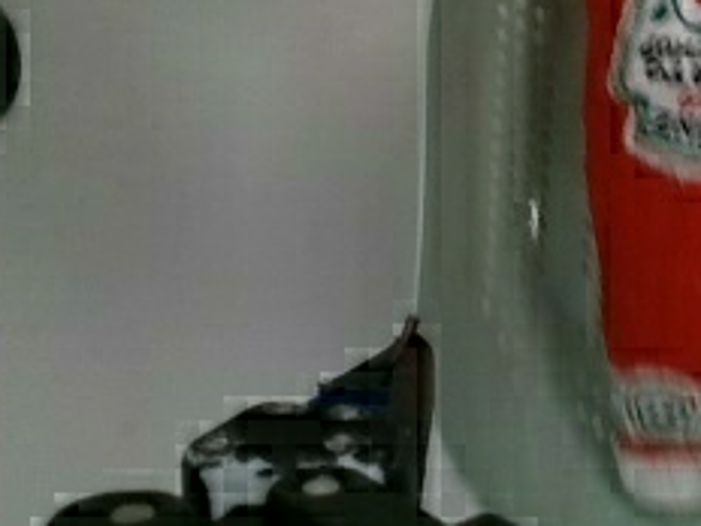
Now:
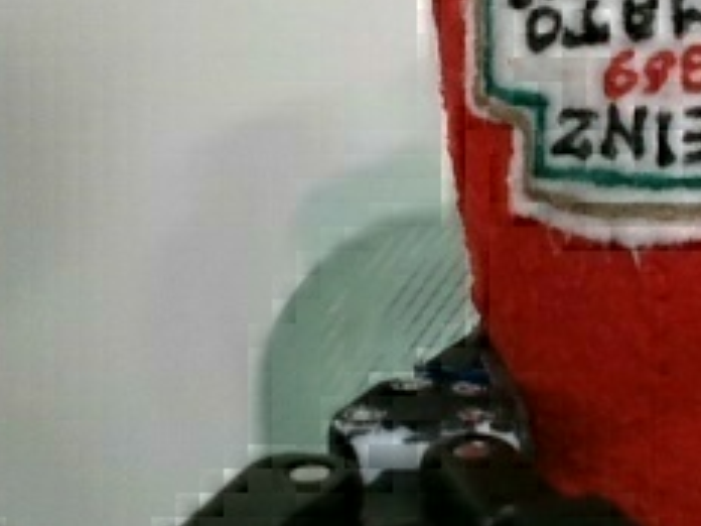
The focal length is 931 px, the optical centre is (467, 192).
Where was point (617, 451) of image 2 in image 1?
moved
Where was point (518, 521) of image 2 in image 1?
on the gripper
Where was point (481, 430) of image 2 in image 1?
on the gripper
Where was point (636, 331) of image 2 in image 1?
moved
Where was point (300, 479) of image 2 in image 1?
on the gripper
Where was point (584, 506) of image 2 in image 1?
on the gripper
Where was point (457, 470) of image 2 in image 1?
on the gripper
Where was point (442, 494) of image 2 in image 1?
on the gripper
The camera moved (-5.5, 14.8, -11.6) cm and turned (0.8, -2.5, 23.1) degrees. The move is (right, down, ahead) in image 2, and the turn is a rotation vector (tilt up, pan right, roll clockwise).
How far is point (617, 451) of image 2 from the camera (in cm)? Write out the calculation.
In image 1: it moved, so can't triangulate
Depth ≈ 13.0 cm
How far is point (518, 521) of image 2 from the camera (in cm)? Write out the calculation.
In image 1: it moves with the camera, so can't triangulate
Depth ≈ 8.7 cm
